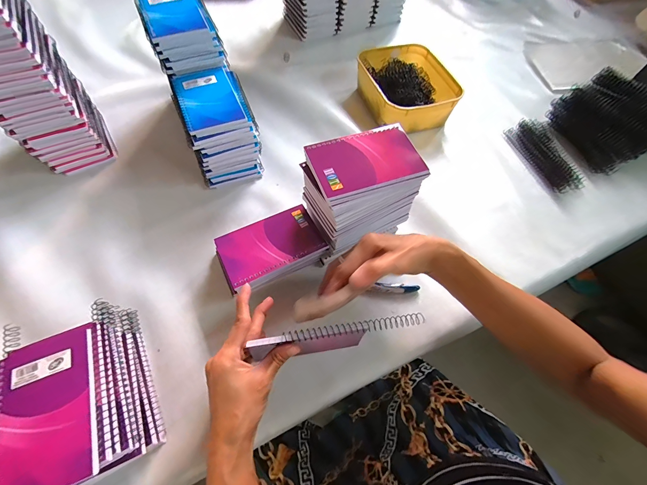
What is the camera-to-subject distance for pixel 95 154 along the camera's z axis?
51.6 centimetres

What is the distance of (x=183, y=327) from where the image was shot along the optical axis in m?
0.389

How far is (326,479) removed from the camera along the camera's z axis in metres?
0.463

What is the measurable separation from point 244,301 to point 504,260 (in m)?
0.392

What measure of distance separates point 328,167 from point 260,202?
0.624 ft

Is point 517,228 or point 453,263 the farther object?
point 517,228

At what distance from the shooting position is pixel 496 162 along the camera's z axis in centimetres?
55.8

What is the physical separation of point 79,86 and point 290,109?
364mm

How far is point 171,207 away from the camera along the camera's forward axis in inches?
19.03

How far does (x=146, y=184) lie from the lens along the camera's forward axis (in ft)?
1.661

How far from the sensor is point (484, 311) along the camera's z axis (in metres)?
0.353

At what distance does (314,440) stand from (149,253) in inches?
16.09

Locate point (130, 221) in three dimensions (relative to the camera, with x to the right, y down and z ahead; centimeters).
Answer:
(-30.0, -3.2, 46.8)

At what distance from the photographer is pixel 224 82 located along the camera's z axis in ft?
1.550

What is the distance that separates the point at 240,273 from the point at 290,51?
605 mm

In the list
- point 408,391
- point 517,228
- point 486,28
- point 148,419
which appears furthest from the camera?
point 486,28

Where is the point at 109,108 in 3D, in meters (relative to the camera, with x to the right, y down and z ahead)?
(-0.412, -0.258, 0.580)

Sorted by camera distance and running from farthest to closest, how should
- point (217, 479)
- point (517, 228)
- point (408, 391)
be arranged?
point (408, 391) > point (517, 228) > point (217, 479)

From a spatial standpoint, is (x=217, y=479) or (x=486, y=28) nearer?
(x=217, y=479)

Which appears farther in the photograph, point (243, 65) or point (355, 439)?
point (243, 65)

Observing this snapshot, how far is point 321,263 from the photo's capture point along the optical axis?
447mm

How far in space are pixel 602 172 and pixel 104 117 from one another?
37.59 inches

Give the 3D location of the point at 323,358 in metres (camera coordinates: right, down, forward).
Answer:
(0.000, 0.149, 0.388)
